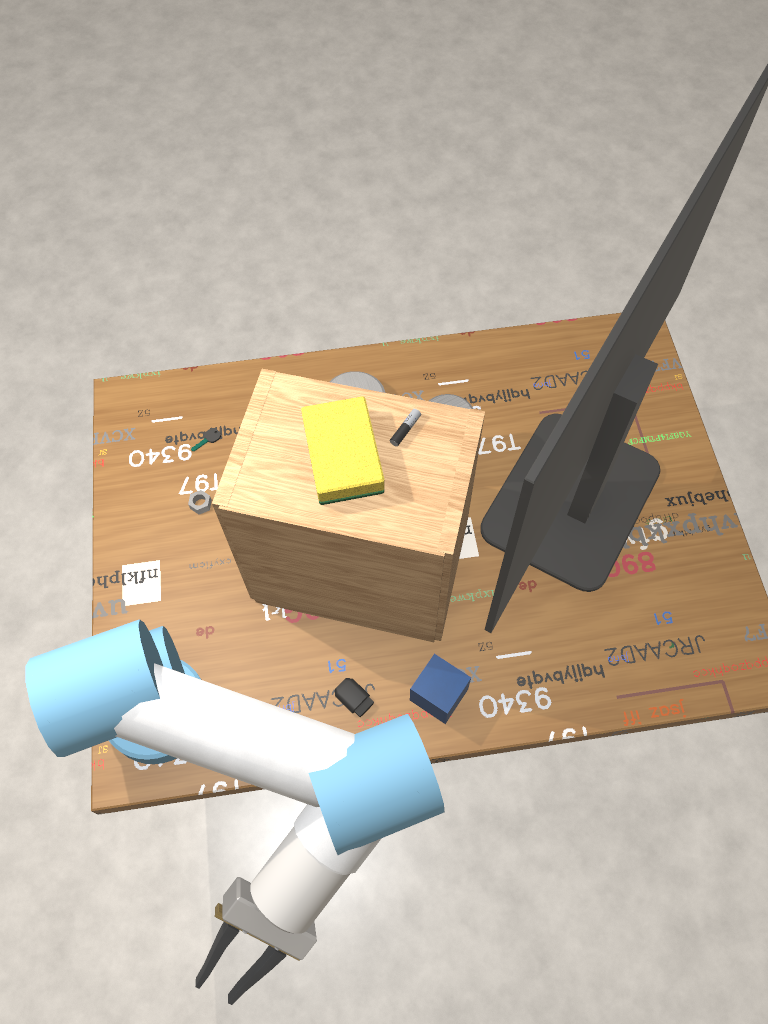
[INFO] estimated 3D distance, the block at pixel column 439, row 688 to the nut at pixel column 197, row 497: 0.406m
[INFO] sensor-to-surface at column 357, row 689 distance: 1.012m
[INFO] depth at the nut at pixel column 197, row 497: 1.136m
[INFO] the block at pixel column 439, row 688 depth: 0.974m
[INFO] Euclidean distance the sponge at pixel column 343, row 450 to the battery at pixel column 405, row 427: 0.073m
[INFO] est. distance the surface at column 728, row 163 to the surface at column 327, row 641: 0.669m
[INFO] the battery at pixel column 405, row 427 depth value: 0.879m
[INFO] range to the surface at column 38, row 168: 2.277m
